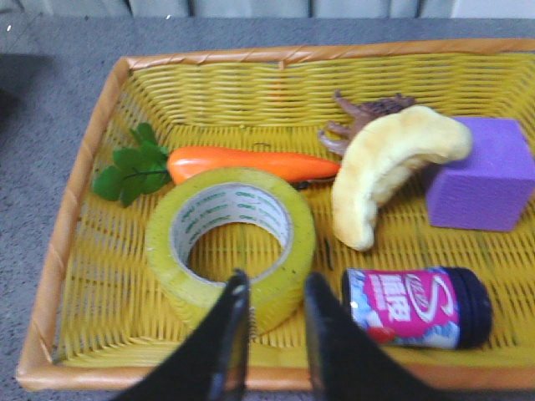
Of the purple block @ [481, 191] and the yellow basket @ [252, 98], the object with the larger distance to the gripper's fingertips is the yellow basket.
Comparing the tape and the orange carrot, the object at the smaller distance from the gripper's fingertips is the tape.
